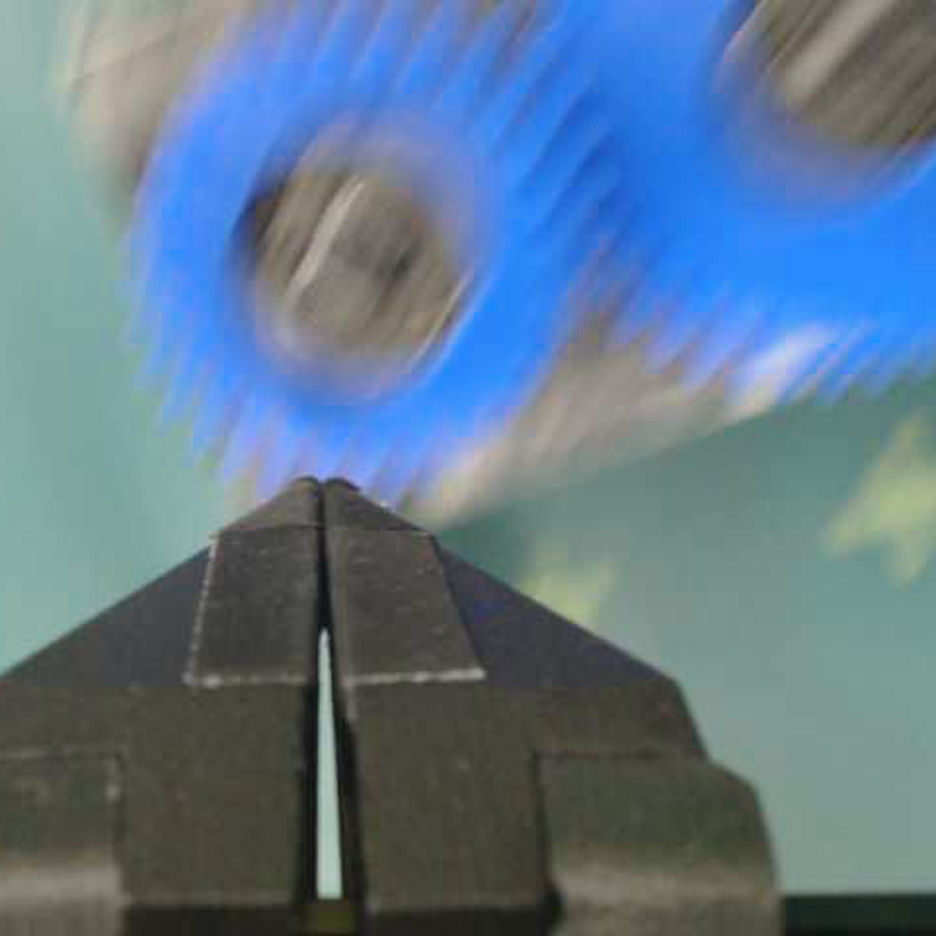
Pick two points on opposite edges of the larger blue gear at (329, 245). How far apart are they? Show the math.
True size ≈ 6.4 cm
Edges: (135, 238), (589, 256)
Size in the image = √((589 - 135)² + (256 - 238)²) = 454 px
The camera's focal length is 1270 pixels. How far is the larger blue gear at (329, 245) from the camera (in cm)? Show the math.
Distance from the camera = focal length · true size / size in the image = 1270 · 6.4 / 454 = 17.9 cm
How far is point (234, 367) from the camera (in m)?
0.182
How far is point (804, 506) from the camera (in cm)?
24.7
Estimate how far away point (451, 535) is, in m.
0.259
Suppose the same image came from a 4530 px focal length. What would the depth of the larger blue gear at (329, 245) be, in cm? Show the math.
Distance from the camera = focal length · true size / size in the image = 4530 · 6.4 / 454 = 63.9 cm
